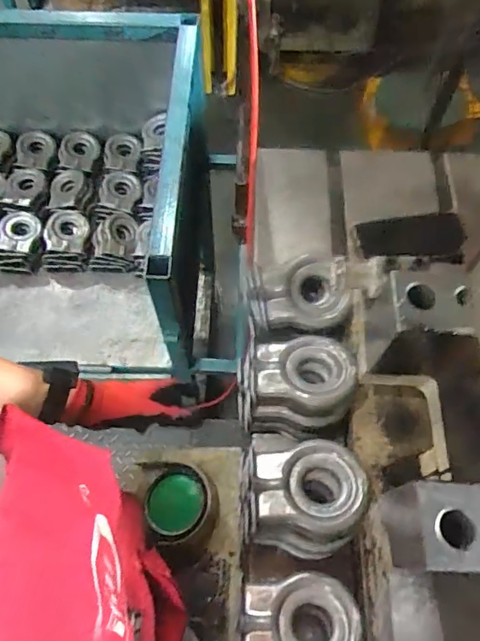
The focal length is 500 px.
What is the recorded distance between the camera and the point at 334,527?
0.488 meters

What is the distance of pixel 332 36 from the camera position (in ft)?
7.586

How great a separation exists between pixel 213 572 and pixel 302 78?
2361 mm

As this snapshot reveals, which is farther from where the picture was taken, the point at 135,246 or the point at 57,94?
the point at 57,94

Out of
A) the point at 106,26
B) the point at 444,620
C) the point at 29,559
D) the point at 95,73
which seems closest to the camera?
the point at 29,559

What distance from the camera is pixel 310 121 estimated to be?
225.0 cm

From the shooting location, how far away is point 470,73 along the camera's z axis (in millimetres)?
2382

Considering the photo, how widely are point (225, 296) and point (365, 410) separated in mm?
1321

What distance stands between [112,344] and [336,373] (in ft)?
2.175

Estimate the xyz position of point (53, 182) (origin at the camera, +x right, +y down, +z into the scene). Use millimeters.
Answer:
(-447, -331, 1188)

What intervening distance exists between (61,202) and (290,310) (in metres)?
0.783

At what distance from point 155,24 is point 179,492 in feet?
2.845

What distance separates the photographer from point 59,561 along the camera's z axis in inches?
10.45

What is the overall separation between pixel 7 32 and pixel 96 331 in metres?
0.617

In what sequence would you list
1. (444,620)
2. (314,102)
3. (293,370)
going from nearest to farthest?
(444,620), (293,370), (314,102)

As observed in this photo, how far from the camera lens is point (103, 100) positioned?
133.6 centimetres

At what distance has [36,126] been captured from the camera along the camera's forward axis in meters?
1.235

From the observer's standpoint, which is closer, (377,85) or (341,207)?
(341,207)

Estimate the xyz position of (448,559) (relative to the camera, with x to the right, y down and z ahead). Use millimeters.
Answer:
(143, 164, 340)

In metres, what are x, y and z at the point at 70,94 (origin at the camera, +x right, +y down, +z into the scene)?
(-0.458, -0.610, 1.338)

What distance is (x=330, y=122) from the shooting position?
228.5 centimetres

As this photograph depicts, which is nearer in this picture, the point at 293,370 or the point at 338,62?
the point at 293,370

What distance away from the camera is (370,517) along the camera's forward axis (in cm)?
48.9
